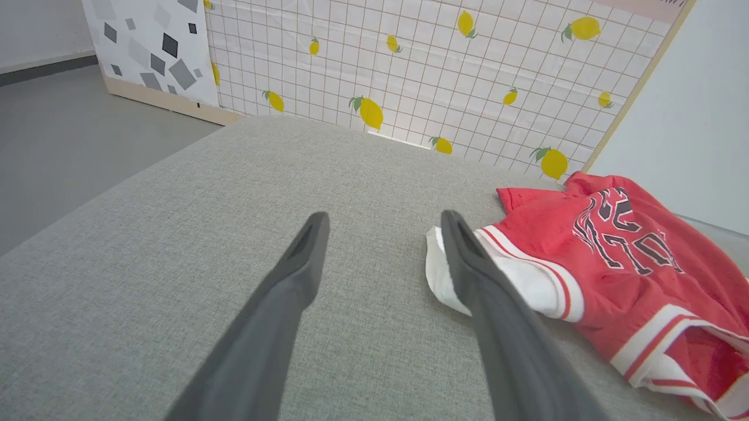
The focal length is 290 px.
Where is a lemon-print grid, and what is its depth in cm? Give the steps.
Pixel: (437, 85)
Opposite edges: (219, 88), (631, 88)
Size in pixels = 631 - 219 = 412 px
Physical size ~ 124.9 cm
Distance from the camera = focal length * physical size / size in pixels = 290 * 124.9 / 412 = 87.9 cm
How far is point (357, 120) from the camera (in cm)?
94.1
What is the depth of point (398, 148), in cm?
40.7
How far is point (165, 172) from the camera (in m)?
0.292
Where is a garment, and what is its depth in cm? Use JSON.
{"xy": [662, 322], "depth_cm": 16.0}
